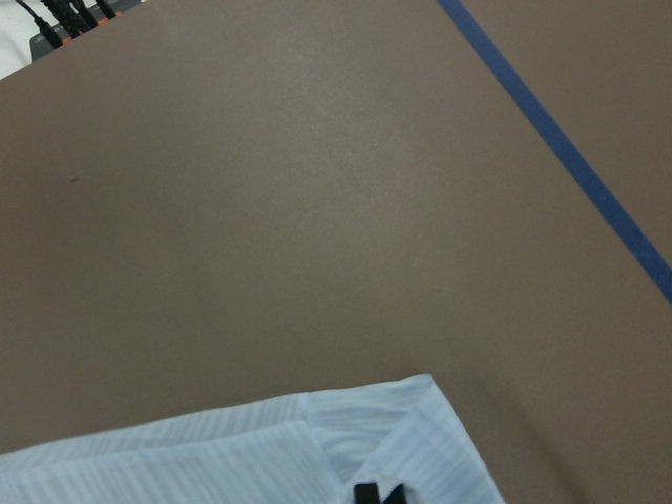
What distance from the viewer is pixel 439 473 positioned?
19.2 cm

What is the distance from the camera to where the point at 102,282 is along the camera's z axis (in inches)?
9.16

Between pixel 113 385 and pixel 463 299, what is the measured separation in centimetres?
16.2

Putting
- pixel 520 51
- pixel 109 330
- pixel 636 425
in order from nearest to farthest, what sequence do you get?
pixel 636 425, pixel 109 330, pixel 520 51

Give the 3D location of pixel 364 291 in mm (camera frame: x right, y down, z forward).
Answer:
(13, 19, 222)

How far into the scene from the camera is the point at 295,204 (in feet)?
0.774

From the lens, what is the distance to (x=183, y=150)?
0.248 metres

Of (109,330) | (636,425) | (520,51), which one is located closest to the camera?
(636,425)

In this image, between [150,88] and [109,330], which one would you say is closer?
[109,330]

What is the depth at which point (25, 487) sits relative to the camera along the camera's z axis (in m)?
0.209

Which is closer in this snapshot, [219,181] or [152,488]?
[152,488]

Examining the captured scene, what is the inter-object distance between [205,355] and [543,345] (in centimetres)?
14.9

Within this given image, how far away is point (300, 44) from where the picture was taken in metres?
0.260

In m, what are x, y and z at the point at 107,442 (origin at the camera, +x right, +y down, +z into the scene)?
(-0.100, 0.084, 0.212)

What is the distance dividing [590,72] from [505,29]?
4.8cm

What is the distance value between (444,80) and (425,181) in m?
0.057

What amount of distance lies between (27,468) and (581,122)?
0.300 meters

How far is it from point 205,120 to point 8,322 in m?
0.136

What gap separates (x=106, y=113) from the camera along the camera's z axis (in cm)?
25.7

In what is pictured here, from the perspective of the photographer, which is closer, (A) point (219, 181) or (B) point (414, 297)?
(B) point (414, 297)

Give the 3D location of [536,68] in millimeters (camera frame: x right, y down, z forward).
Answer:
(101, -92, 245)

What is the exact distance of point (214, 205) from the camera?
9.40 inches

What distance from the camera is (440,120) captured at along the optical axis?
0.242m
